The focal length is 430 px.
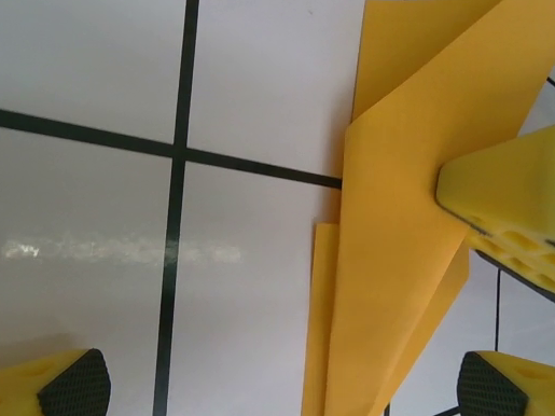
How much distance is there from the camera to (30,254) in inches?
3.67

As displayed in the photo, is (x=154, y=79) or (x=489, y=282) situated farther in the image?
(x=489, y=282)

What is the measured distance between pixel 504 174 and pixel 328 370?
3.34 inches

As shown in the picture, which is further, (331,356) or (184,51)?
(331,356)

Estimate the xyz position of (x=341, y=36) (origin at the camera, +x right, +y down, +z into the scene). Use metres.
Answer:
(0.024, -0.064, 0.159)

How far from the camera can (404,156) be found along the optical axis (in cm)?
14.6

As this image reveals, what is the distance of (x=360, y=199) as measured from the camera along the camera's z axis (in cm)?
14.7

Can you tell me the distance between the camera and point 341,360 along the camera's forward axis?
14.3cm

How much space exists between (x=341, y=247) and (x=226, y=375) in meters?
0.056

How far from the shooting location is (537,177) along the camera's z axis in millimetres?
120

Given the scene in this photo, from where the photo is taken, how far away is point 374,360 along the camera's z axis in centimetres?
14.4

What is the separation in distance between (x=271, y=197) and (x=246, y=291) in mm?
30

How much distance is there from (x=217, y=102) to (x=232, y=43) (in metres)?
0.019

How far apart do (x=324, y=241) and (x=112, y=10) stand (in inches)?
3.71

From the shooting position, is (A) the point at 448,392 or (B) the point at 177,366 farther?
(A) the point at 448,392

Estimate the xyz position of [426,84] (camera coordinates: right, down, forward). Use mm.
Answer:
(51, -43, 147)

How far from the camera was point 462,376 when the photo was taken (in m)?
0.092

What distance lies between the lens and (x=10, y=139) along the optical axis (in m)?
0.091

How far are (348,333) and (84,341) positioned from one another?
3.27 inches

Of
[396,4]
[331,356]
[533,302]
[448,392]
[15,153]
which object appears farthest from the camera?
[533,302]

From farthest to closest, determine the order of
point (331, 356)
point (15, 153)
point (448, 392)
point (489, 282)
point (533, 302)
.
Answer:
point (533, 302)
point (489, 282)
point (448, 392)
point (331, 356)
point (15, 153)

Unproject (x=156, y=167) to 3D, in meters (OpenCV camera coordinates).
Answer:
(-0.032, -0.011, 0.112)

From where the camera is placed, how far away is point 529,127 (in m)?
0.270
